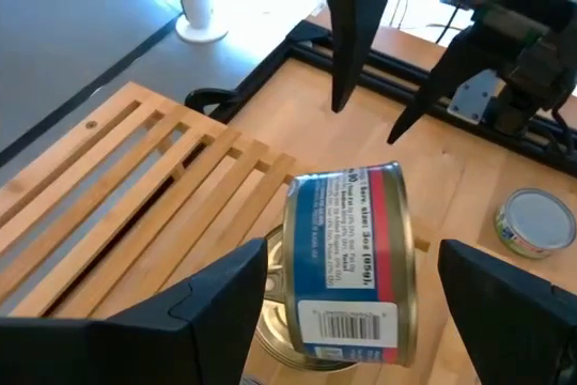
> In this image, is the can at (535, 224) less than 300 mm from the tips of the fingers?
1) Yes
2) No
2
